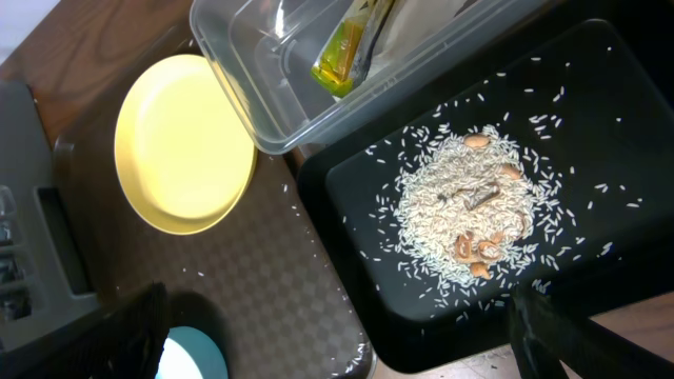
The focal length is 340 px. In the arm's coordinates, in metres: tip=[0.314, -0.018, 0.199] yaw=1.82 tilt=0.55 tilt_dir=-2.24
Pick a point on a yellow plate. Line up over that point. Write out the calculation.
Yellow plate: at (185, 152)
Where the gripper would land: (420, 229)
Error right in the picture ≈ -0.250 m
Error up in the picture ≈ 0.073 m
Picture right, in the arm's axes = (cos(yaw), sin(yaw)) = (cos(1.82), sin(1.82)) = (-0.247, 0.969)
Picture up, in the arm's axes = (-sin(yaw), cos(yaw)) = (-0.969, -0.247)
Move = error right · picture right + error up · picture up = -0.250 · (-0.247, 0.969) + 0.073 · (-0.969, -0.247) = (-0.009, -0.260) m
Target = tip + move = (0.314, -0.018) + (-0.009, -0.260) = (0.305, -0.278) m
Distance to move = √((-0.009)² + (-0.260)²) = 0.260 m
Lined up already (within 0.02 m)? 0.260 ≥ 0.02, so no
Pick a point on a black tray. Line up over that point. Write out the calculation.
Black tray: at (618, 152)
Where the gripper would land: (420, 229)
Error right in the picture ≈ 0.135 m
Error up in the picture ≈ 0.061 m
Picture right, in the arm's axes = (cos(yaw), sin(yaw)) = (cos(1.82), sin(1.82)) = (-0.247, 0.969)
Picture up, in the arm's axes = (-sin(yaw), cos(yaw)) = (-0.969, -0.247)
Move = error right · picture right + error up · picture up = 0.135 · (-0.247, 0.969) + 0.061 · (-0.969, -0.247) = (-0.092, 0.116) m
Target = tip + move = (0.314, -0.018) + (-0.092, 0.116) = (0.222, 0.098) m
Distance to move = √((-0.092)² + 0.116²) = 0.148 m
Lined up already (within 0.02 m)? 0.148 ≥ 0.02, so no
